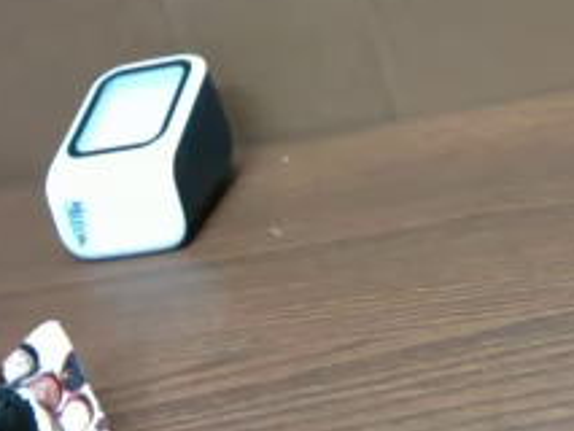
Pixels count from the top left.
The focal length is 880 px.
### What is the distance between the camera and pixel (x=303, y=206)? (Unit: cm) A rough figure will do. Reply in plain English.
Roughly 58 cm.

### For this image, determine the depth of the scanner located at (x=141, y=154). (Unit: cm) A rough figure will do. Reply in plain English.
It's about 57 cm away.

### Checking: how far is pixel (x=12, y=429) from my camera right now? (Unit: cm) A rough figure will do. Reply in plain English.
I'd say 10 cm.

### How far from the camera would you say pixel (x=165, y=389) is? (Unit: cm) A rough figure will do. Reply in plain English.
46 cm from the camera.

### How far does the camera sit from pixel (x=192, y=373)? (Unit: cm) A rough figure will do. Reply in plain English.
Looks like 46 cm.

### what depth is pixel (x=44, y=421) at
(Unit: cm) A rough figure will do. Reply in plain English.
About 41 cm.

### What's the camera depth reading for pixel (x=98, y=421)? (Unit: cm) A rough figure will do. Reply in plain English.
Pixel (x=98, y=421) sits about 41 cm away.

